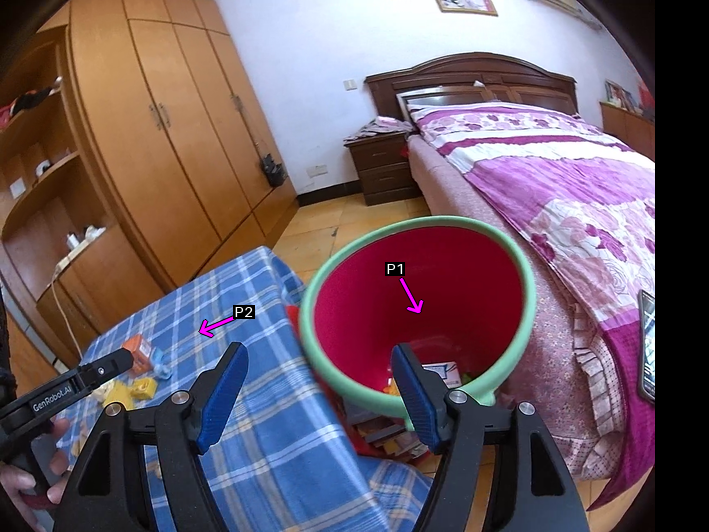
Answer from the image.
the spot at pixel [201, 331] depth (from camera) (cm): 34
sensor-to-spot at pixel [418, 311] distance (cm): 39
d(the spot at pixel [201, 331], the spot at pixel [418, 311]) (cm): 34
